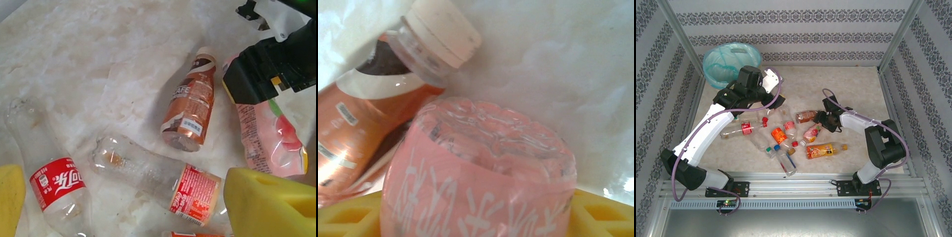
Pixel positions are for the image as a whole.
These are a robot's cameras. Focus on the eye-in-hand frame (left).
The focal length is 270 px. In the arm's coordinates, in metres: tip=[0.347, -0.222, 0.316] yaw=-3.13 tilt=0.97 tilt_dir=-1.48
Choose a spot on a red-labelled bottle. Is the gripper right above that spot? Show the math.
Red-labelled bottle: pixel (55, 185)
Going straight down, the gripper lands at: (149, 217)
Error right in the picture ≈ -0.113 m
Error up in the picture ≈ 0.033 m
Picture right, in the arm's axes = (cos(yaw), sin(yaw)) = (cos(-3.13), sin(-3.13)) = (-1.000, -0.012)
Picture up, in the arm's axes = (-sin(yaw), cos(yaw)) = (0.012, -1.000)
Move = error right × picture right + error up × picture up = -0.113 × (-1.000, -0.012) + 0.033 × (0.012, -1.000) = (0.113, -0.032) m
New position = tip + move = (0.347, -0.222) + (0.113, -0.032) = (0.460, -0.254) m
Distance to move = √(0.113² + (-0.032)²) = 0.117 m
Lined up (within 0.02 m)? 0.117 ≥ 0.02, so no
